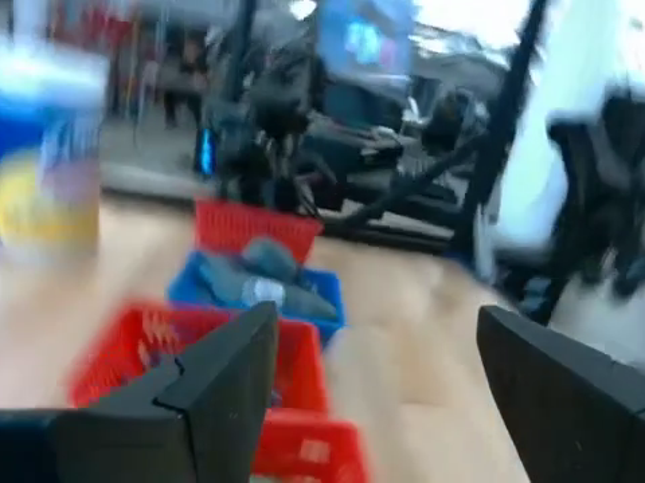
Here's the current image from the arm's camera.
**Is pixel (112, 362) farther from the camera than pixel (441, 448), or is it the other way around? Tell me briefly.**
Comparing pixel (441, 448) and pixel (112, 362), the more distant object is pixel (441, 448).

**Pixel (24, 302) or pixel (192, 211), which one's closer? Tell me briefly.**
Between pixel (192, 211) and pixel (24, 302), the lens is nearest to pixel (24, 302).

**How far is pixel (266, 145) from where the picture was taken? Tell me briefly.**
The distance from the camera to pixel (266, 145) is 59.4 cm.

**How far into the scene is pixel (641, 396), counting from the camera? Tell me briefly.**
Pixel (641, 396) sits 6.0 cm from the camera.

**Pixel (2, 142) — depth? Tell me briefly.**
Along the camera's viewing axis, pixel (2, 142) is 46.8 cm out.

